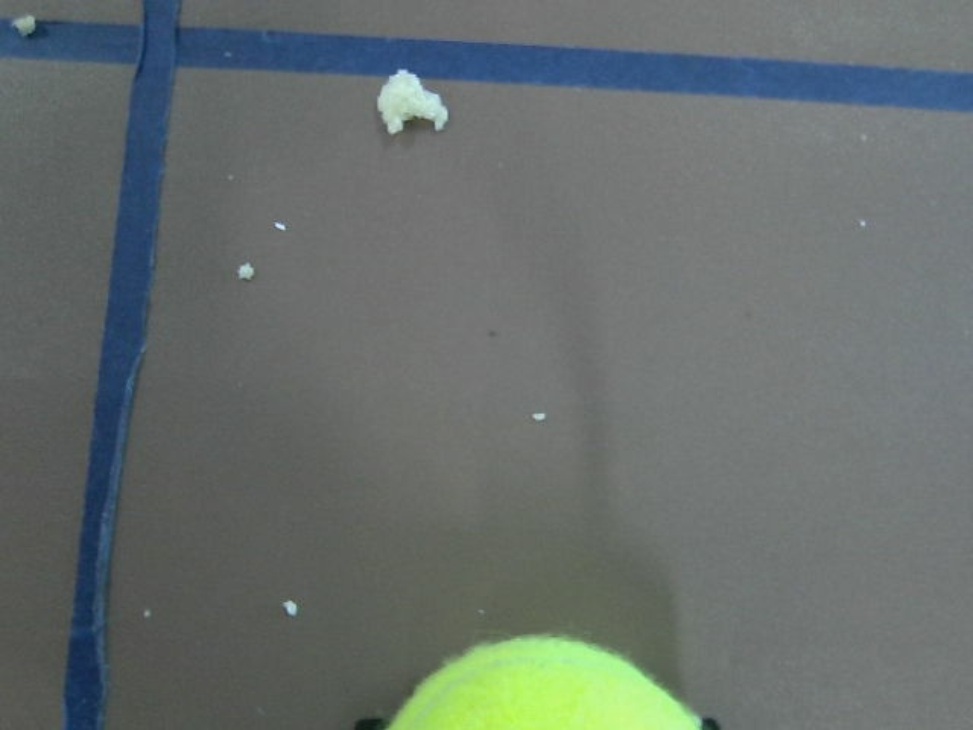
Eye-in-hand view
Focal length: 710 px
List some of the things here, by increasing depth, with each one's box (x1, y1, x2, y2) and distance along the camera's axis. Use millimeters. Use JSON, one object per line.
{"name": "blue tape", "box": [64, 0, 179, 730], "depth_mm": 160}
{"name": "white crumb", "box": [377, 70, 448, 134], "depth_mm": 165}
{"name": "white crumb", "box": [11, 15, 36, 36], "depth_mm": 166}
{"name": "blue tape", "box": [0, 18, 141, 64], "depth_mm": 167}
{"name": "blue tape", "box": [179, 27, 973, 111], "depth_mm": 168}

